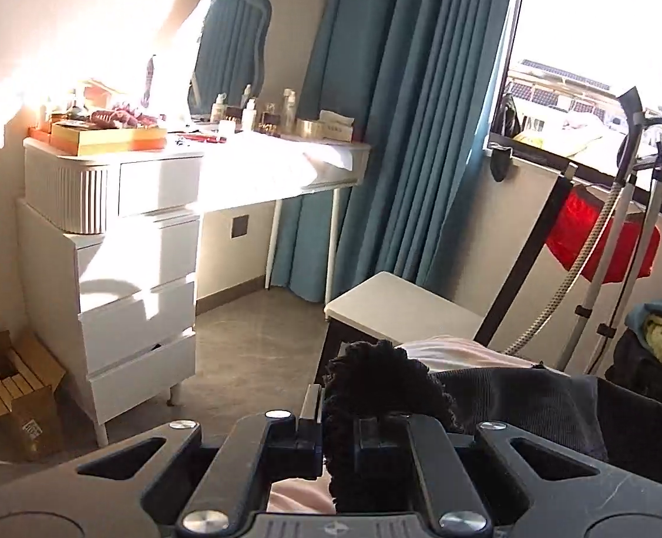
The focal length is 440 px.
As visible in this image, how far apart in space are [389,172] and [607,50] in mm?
1031

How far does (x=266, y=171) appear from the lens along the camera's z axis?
124.4 centimetres

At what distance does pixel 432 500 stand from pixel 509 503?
16 millimetres

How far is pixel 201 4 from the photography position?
117.1 centimetres

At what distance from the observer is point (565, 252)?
1.066 metres

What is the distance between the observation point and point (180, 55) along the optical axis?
121.3cm

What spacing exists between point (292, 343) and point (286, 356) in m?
0.091

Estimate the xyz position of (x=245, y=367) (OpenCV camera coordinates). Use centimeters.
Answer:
(-31.3, 35.9, 155.9)

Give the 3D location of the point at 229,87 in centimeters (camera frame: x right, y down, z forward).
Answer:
(-35.4, -63.5, 141.0)

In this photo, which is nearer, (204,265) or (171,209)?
(171,209)

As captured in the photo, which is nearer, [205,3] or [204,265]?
[205,3]

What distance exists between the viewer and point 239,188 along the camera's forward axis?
1.173 meters

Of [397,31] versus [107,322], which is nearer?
[107,322]

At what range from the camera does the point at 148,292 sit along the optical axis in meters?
1.002

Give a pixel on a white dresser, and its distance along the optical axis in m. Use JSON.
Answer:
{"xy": [120, 286], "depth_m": 0.921}

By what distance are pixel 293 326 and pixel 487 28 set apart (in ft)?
4.648

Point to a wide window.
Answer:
(655,27)

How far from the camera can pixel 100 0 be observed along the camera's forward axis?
2.991 feet

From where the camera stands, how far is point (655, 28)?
3.722 ft
